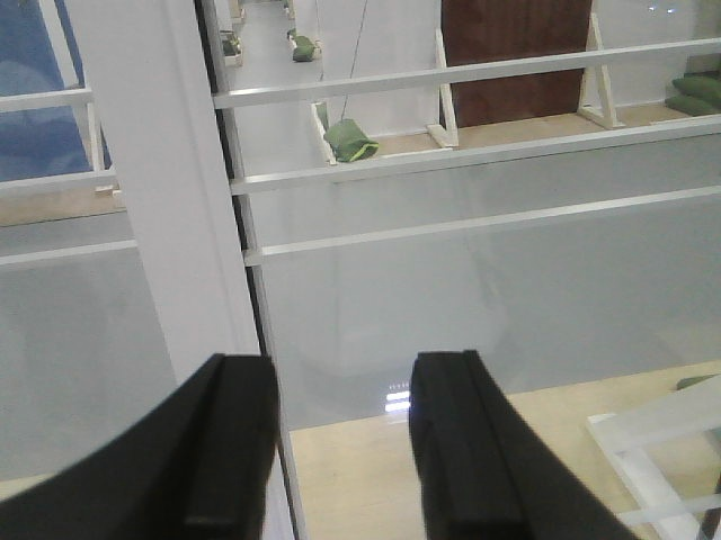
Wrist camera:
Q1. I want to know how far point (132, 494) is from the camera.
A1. 68 millimeters.

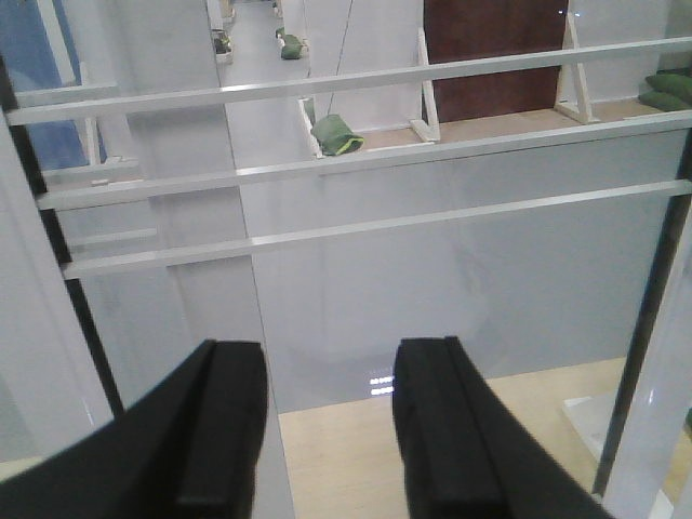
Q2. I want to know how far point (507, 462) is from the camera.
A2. 77 millimeters.

